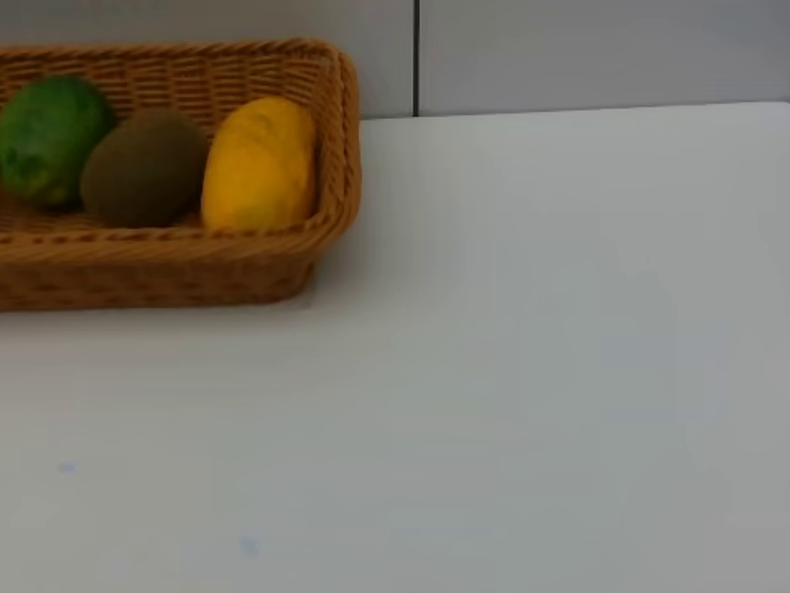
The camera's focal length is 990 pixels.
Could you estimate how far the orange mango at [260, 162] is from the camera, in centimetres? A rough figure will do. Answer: About 52 cm.
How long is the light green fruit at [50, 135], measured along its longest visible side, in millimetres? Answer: About 79 mm.
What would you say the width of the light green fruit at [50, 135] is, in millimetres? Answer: About 53 mm.
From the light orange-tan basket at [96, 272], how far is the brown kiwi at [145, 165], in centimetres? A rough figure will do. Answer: About 7 cm.
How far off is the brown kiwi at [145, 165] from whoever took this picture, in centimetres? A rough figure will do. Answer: About 53 cm.
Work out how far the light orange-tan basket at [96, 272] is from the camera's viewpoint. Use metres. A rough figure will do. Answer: About 0.50 m.
